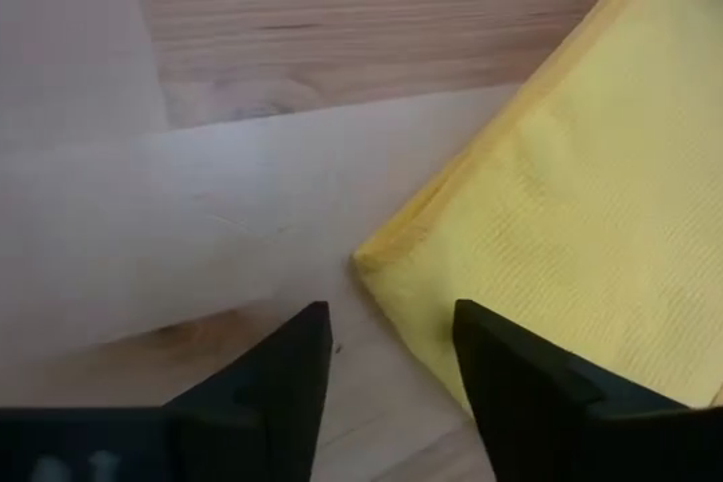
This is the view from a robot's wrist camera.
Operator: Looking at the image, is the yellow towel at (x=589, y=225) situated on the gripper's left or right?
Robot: Right.
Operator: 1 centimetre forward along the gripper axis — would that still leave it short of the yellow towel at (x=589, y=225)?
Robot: Yes.
